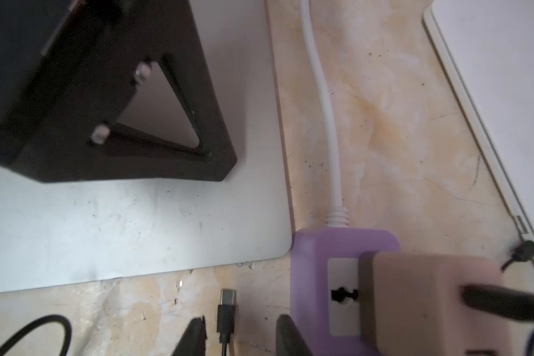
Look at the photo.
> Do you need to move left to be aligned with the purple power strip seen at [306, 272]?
No
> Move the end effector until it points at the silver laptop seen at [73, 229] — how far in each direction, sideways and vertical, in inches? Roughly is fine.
3 in to the left and 1 in up to line up with the silver laptop seen at [73, 229].
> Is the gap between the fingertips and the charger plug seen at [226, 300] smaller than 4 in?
Yes
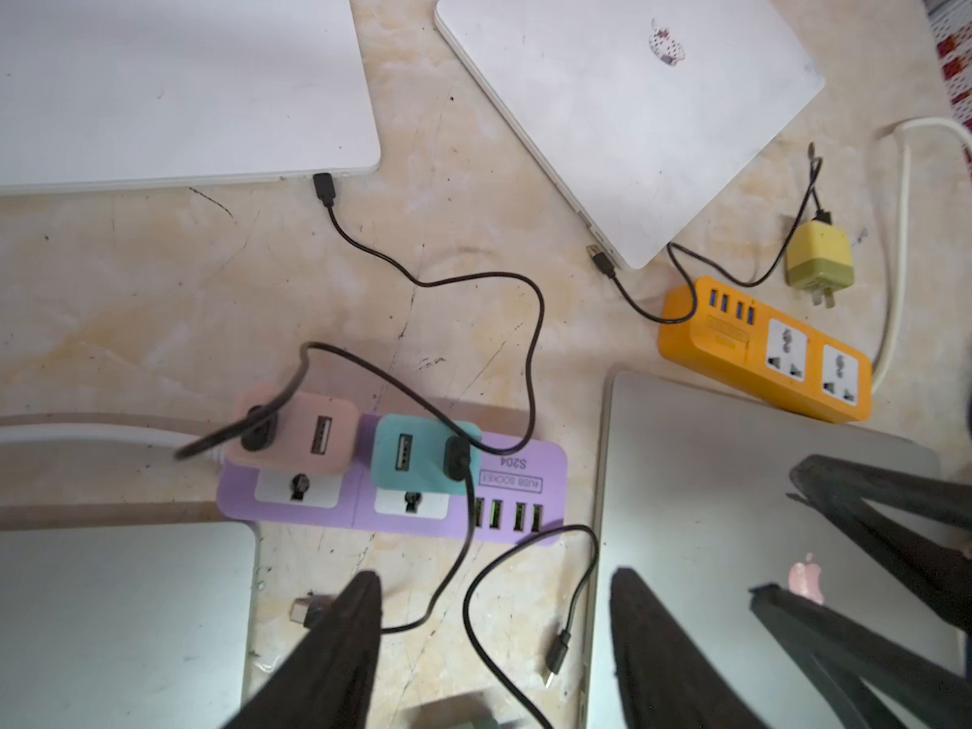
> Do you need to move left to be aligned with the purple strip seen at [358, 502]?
Yes
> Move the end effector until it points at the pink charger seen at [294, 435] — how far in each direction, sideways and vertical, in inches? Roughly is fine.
3 in to the left and 0 in up to line up with the pink charger seen at [294, 435].
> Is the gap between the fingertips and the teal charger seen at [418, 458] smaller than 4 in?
Yes
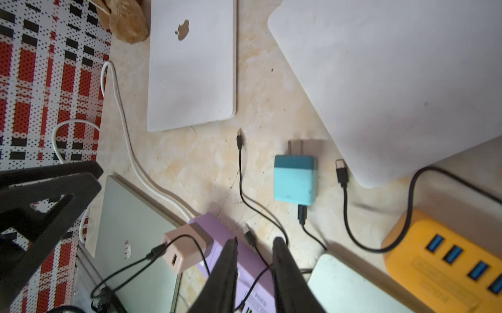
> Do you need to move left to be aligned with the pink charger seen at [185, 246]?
Yes
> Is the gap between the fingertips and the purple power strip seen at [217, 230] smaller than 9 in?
Yes
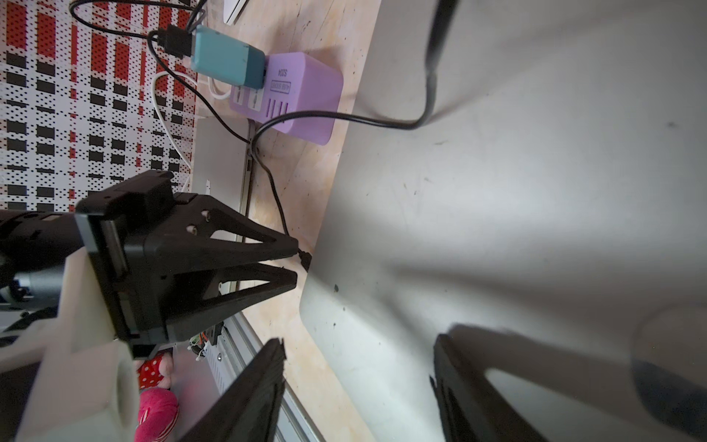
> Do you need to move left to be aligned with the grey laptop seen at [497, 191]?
No
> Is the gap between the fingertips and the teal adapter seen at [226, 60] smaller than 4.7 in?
No
